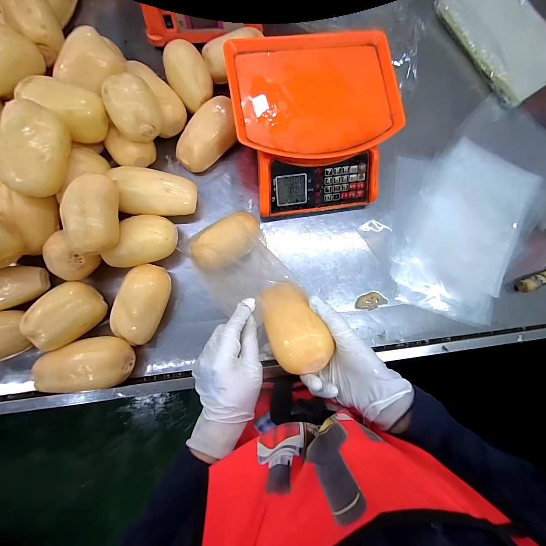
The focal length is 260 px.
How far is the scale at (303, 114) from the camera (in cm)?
49.2
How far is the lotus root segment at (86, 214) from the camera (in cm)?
40.3
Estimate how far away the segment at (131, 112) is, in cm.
45.0
